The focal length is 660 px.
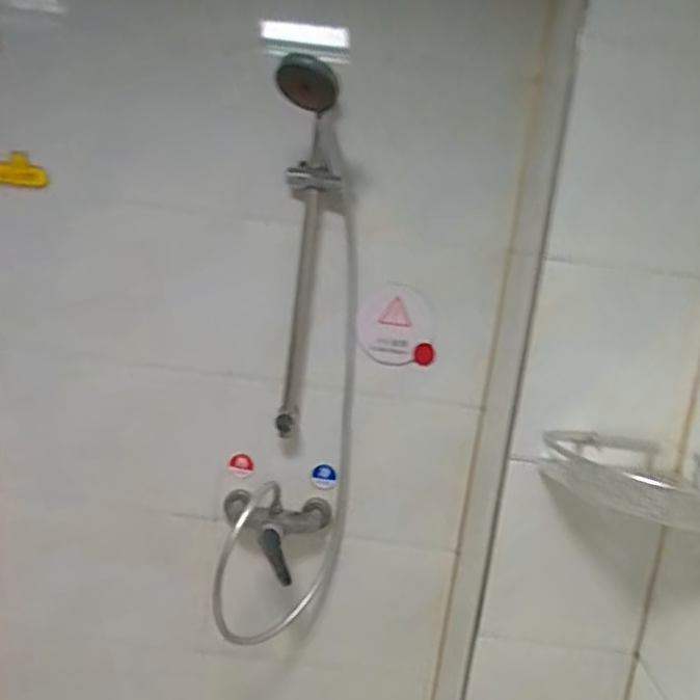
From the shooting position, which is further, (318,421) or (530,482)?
(318,421)

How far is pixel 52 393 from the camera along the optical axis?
1.22 m

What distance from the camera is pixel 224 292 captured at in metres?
1.15

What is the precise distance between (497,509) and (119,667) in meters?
0.90

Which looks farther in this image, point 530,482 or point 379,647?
point 379,647

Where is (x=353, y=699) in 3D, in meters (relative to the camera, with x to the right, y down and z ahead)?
(0.008, 0.725, 1.367)

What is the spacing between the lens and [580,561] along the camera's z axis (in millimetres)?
988

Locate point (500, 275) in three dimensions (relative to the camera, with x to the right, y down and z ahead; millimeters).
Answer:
(266, -131, 1166)

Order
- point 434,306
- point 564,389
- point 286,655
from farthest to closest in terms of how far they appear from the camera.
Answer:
point 286,655 → point 434,306 → point 564,389

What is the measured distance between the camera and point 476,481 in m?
1.26

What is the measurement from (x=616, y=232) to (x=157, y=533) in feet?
3.31

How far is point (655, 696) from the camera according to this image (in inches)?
41.84

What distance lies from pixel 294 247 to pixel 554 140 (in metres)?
0.46

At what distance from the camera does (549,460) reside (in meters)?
0.97

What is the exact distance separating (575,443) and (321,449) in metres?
0.47

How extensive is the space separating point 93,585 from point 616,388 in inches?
43.04

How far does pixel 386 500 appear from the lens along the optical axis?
126.9cm

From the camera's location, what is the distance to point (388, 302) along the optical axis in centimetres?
118.7

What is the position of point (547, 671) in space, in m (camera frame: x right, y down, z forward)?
(0.315, 0.512, 1.049)

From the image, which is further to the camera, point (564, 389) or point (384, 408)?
point (384, 408)

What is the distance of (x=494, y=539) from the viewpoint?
1044 mm

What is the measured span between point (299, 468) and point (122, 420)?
349 mm

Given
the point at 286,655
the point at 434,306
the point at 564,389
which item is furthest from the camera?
the point at 286,655
